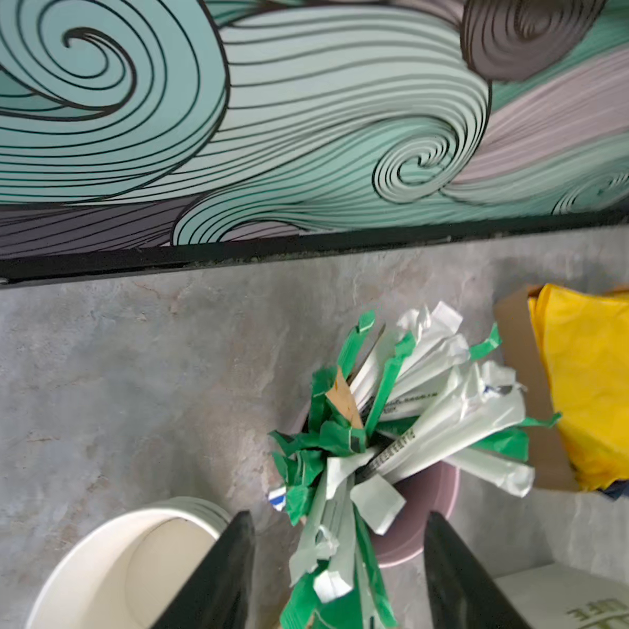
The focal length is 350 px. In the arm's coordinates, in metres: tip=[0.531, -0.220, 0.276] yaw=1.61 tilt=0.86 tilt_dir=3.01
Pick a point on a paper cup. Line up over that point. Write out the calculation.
Paper cup: pixel (112, 584)
Going straight down, the gripper lands at: (310, 509)
Gap right in the image ≈ -0.101 m
Gap up in the image ≈ -0.042 m
Image right, in the arm's axes = (cos(yaw), sin(yaw)) = (cos(1.61), sin(1.61)) = (-0.039, 0.999)
Image up, in the arm's axes = (-sin(yaw), cos(yaw)) = (-0.999, -0.039)
Move = gap right * image right + gap up * image up = -0.101 * (-0.039, 0.999) + (-0.042) * (-0.999, -0.039) = (0.046, -0.099) m
Target = tip + move = (0.531, -0.220) + (0.046, -0.099) = (0.577, -0.319) m
Length of the move = sqrt(0.046^2 + (-0.099)^2) = 0.109 m
Lined up to begin with (within 0.02 m)? 0.109 >= 0.02, so no
